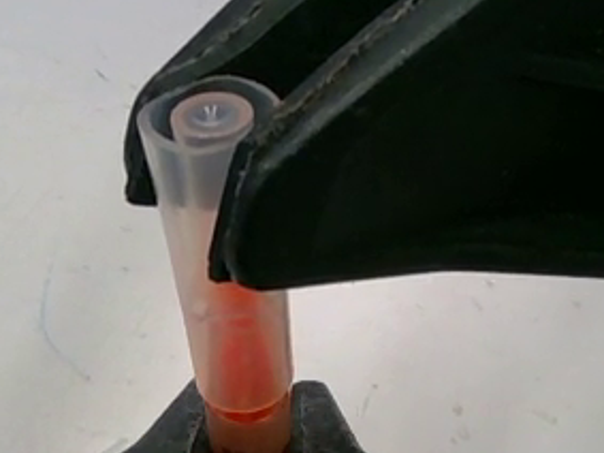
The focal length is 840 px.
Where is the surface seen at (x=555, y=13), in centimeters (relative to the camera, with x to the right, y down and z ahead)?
(2.6, -2.2, 8.9)

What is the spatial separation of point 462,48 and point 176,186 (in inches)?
1.21

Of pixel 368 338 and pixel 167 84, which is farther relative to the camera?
pixel 368 338

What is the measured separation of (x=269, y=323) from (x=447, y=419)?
377mm

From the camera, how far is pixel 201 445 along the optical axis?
0.11 meters

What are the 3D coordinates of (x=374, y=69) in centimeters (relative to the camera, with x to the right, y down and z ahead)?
(0.7, -1.4, 8.0)

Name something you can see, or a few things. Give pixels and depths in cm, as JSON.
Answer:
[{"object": "orange highlighter", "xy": [240, 394], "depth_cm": 10.2}]

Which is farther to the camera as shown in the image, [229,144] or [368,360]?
[368,360]

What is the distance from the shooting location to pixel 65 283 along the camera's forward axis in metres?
0.47

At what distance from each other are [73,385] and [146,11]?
1.110 ft

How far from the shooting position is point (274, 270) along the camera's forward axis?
0.08 m

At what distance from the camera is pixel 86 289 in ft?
1.55

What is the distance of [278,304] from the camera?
9.8 cm

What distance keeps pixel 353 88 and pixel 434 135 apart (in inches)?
0.48

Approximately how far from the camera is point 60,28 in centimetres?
62.7

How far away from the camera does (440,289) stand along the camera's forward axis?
519mm

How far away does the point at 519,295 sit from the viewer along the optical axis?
526 millimetres
